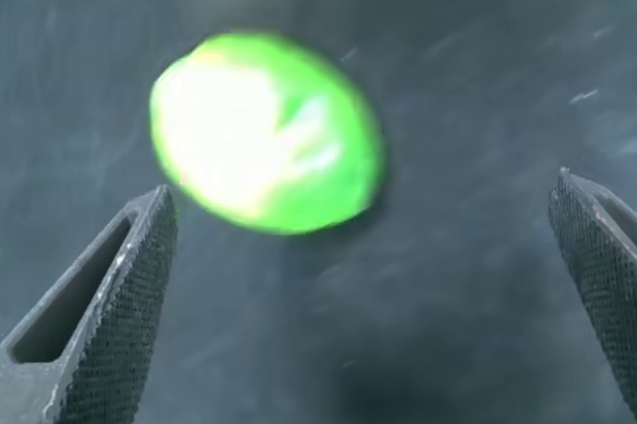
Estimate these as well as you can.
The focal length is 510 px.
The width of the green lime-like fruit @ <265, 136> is 3.4 in.
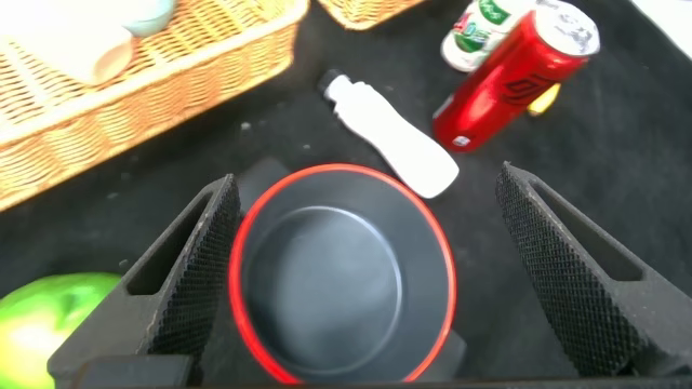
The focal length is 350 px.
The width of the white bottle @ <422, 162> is 1.4 in.
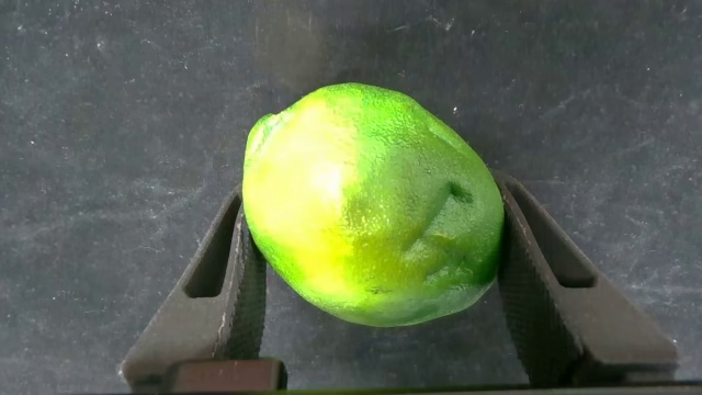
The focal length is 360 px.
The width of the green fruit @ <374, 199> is 2.3 in.
